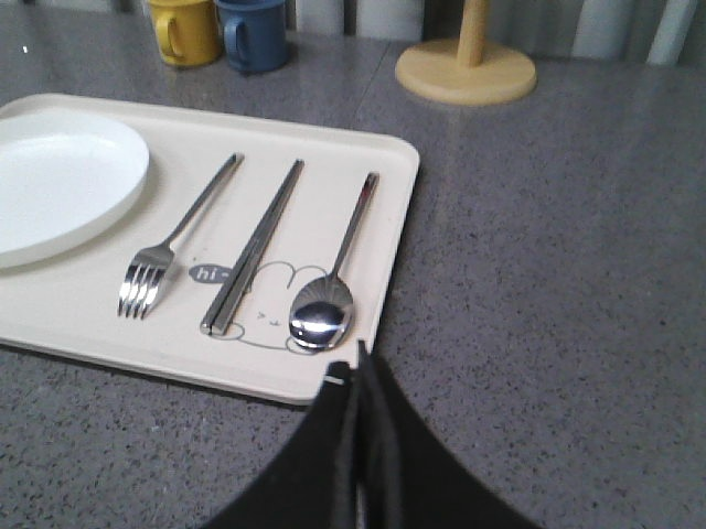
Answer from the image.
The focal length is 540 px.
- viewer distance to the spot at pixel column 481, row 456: 26 cm
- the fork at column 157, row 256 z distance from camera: 34 cm
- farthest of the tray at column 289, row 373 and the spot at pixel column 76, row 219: the spot at pixel column 76, row 219
